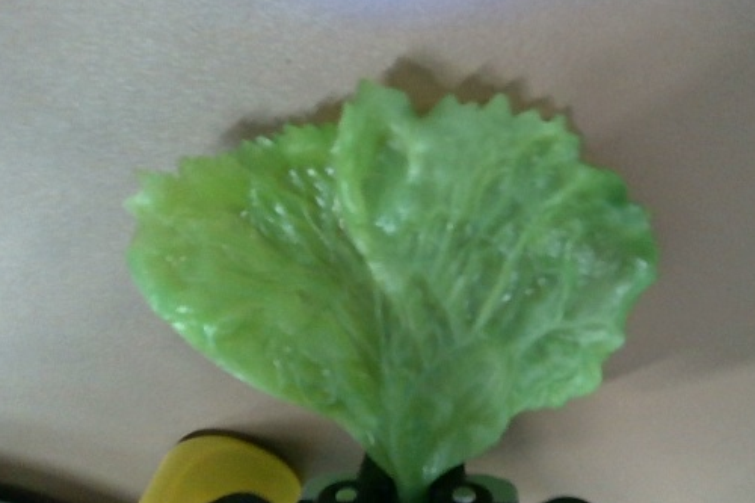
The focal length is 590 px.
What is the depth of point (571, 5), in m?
0.10
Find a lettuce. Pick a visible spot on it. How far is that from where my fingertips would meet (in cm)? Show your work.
Where the fingertips would meet: at (422, 452), depth ≈ 16.4 cm
Lettuce: at (425, 278), depth ≈ 12.1 cm
Ahead = object depth - fingertip depth = 12.1 - 16.4 = -4.3 cm
Right of the fingertips ≈ 0.3 cm
Down from the fingertips ≈ -5.2 cm
Straight-line distance = √(ahead² + right² + down²) = √((-4.3)² + 0.3² + (-5.2)²) = 6.8 cm
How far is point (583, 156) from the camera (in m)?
0.12
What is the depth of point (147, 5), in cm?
10.7
